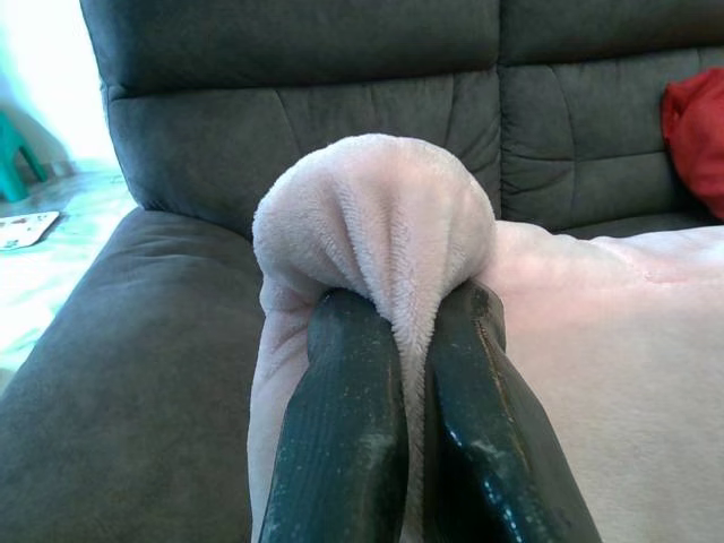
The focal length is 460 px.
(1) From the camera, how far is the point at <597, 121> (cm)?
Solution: 88.6
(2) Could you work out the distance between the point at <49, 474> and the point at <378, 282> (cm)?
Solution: 37.7
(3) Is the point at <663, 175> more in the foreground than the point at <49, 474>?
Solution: No
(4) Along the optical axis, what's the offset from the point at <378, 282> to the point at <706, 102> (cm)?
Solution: 80.2
